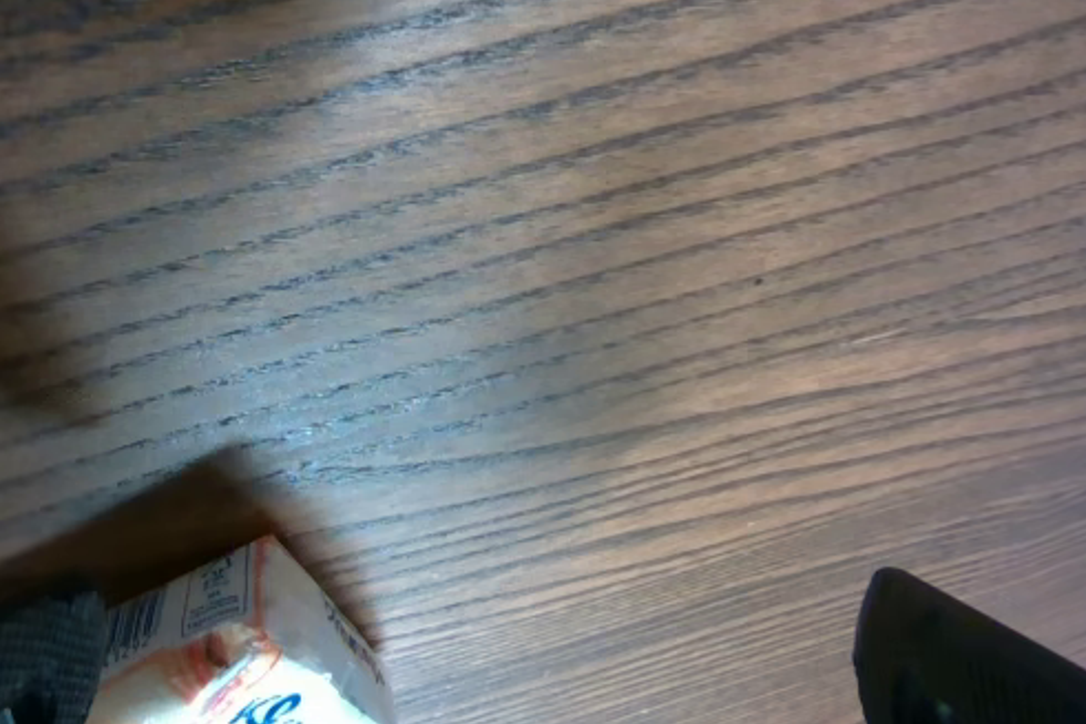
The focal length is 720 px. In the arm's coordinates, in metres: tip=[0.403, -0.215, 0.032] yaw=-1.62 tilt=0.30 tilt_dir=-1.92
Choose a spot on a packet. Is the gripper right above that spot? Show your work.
Packet: pixel (239, 671)
Spot straight below the gripper: (400, 436)
Gap right in the picture ~ -0.030 m
Gap up in the picture ~ -0.019 m
Picture right, in the arm's axes = (cos(yaw), sin(yaw)) = (cos(-1.62), sin(-1.62)) = (-0.049, -0.999)
Picture up, in the arm's axes = (-sin(yaw), cos(yaw)) = (0.999, -0.049)
Move = gap right * picture right + gap up * picture up = -0.030 * (-0.049, -0.999) + (-0.019) * (0.999, -0.049) = (-0.018, 0.031) m
New position = tip + move = (0.403, -0.215) + (-0.018, 0.031) = (0.385, -0.184) m
Distance to move = sqrt((-0.018)**2 + 0.031**2) = 0.036 m
Lined up (within 0.02 m)? 0.036 >= 0.02, so no
